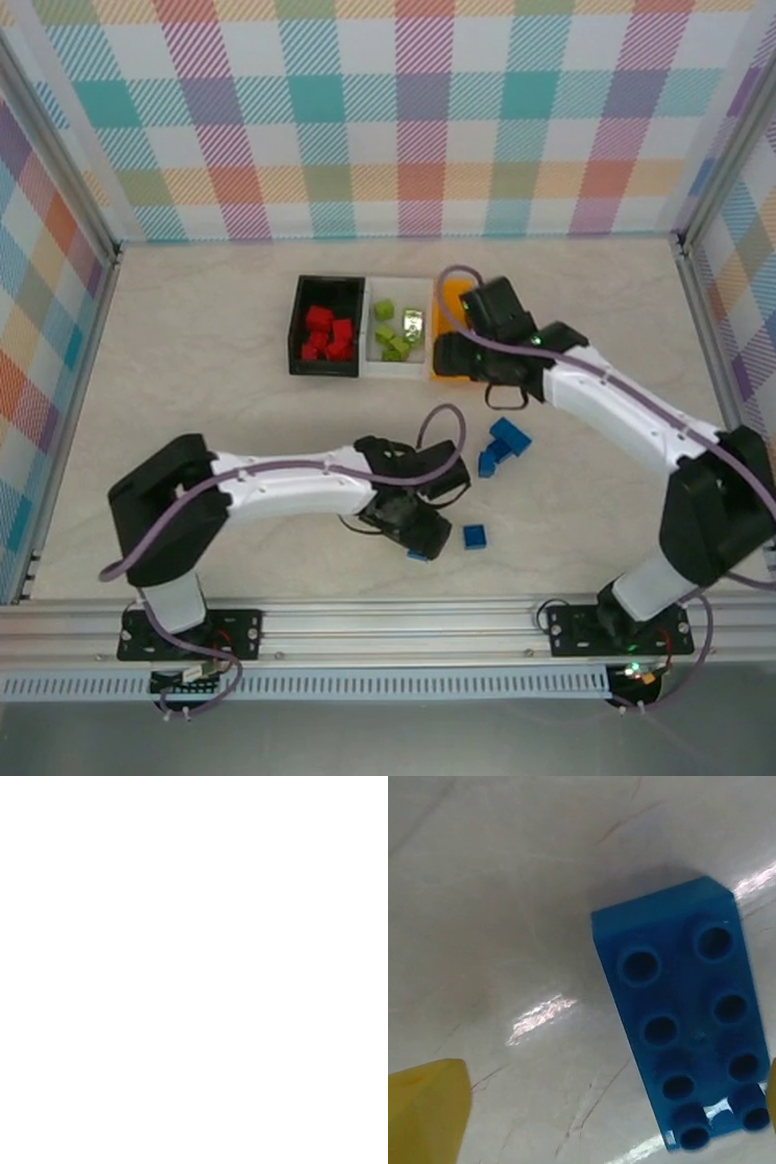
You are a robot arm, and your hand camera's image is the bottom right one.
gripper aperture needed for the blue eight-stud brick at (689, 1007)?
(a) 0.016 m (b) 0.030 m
(b) 0.030 m

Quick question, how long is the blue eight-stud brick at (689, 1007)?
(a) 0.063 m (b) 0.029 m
(a) 0.063 m

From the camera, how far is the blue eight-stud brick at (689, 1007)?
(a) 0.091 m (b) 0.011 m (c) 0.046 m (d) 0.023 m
(a) 0.091 m

